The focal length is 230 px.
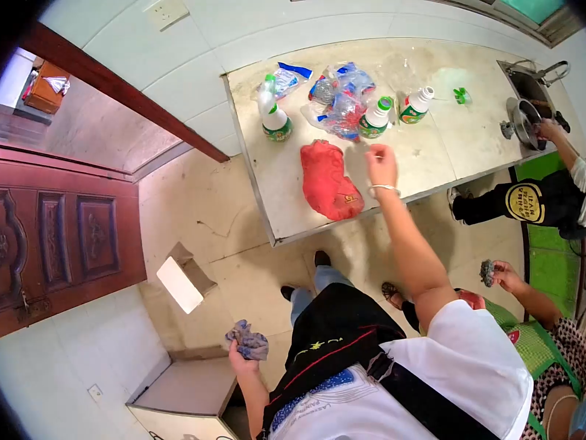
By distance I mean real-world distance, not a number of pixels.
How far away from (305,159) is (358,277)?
1019 millimetres

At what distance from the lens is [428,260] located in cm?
32.4

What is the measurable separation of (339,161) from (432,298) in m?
0.40

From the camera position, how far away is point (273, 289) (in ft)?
4.48

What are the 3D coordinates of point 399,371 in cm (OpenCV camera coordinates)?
(11.4, 16.4, 18.4)

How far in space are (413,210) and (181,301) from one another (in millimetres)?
1507

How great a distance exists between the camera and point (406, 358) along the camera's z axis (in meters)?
0.20

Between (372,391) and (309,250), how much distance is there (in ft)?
3.88

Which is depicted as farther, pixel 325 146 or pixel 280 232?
pixel 280 232

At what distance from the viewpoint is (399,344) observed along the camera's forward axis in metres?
0.23

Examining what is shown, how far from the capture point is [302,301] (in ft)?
3.56

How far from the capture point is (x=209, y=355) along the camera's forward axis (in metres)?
1.39

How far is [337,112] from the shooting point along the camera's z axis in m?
0.54

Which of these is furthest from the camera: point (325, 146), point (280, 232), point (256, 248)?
point (256, 248)

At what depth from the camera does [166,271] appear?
1.16 m

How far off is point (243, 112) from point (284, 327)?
124.5cm

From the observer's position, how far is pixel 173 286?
115.3 centimetres

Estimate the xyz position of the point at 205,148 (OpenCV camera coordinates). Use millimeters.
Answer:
(-462, -378, 1090)

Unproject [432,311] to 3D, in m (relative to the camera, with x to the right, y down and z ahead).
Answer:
(0.230, 0.150, 0.300)

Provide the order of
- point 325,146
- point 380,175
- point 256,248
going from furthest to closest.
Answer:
point 256,248
point 325,146
point 380,175

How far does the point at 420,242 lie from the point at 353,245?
106.2 cm

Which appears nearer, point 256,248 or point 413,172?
point 413,172
